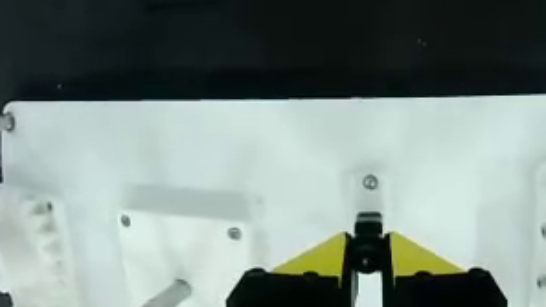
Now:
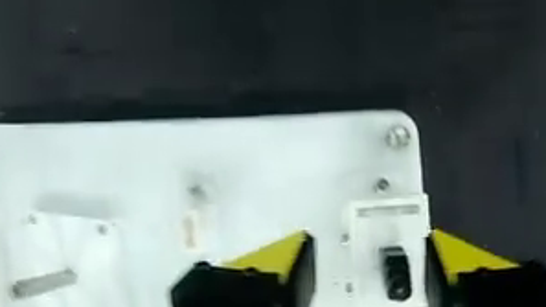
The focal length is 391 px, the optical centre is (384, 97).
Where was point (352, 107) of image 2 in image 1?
[536, 87]
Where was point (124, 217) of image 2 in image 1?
[260, 217]
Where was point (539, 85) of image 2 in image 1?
out of view
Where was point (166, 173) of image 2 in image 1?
[310, 162]
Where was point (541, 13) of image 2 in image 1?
out of view
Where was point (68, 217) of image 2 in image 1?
[180, 218]
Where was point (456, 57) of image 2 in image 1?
out of view
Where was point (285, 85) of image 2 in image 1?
[466, 59]
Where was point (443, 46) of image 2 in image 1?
out of view
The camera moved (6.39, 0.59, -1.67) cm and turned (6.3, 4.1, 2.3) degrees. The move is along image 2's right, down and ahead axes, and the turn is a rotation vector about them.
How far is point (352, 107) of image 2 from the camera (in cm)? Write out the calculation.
In image 1: (536, 87)
Lens distortion: too large to triangulate
Estimated depth ≈ 16.7 cm
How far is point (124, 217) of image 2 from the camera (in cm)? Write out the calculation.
In image 1: (260, 217)
Lens distortion: too large to triangulate
Estimated depth ≈ 14.3 cm
